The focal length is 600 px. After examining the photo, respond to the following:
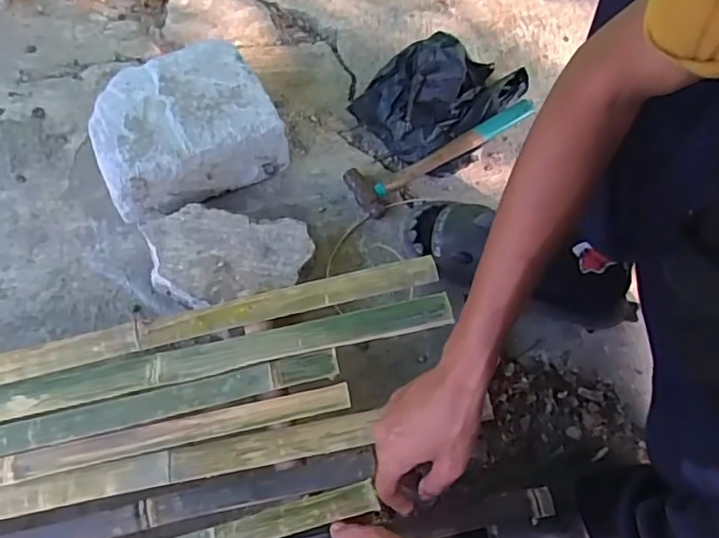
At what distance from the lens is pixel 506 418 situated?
2.354ft

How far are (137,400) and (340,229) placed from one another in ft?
1.103

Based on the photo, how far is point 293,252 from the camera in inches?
28.38

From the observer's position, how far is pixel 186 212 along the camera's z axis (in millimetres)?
734

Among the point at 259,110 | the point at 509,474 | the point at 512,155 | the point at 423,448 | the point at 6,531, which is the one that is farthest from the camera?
the point at 512,155

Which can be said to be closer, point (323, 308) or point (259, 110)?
point (323, 308)

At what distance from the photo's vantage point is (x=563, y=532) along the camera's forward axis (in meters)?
0.594

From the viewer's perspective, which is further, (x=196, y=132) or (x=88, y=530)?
(x=196, y=132)

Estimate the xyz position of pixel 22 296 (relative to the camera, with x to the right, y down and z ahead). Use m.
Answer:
(-0.421, 0.034, 0.748)

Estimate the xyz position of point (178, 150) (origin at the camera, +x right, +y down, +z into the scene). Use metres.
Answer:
(-0.221, -0.145, 0.733)

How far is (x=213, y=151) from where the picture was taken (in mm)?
742

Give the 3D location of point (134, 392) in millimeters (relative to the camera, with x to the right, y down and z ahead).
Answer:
(-231, 127, 615)

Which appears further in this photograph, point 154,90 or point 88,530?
point 154,90

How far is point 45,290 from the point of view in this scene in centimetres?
75.1

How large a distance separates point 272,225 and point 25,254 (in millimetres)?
330

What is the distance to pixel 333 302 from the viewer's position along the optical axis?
658 mm

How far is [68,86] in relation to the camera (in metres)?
0.914

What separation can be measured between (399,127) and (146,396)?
49.9 cm

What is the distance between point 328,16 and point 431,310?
1.907 feet

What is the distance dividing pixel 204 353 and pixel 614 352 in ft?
1.673

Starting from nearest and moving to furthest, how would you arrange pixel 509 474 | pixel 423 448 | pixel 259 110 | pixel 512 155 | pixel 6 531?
pixel 423 448 < pixel 6 531 < pixel 509 474 < pixel 259 110 < pixel 512 155

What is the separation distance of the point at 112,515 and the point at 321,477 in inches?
8.00

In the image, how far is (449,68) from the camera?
0.810 metres
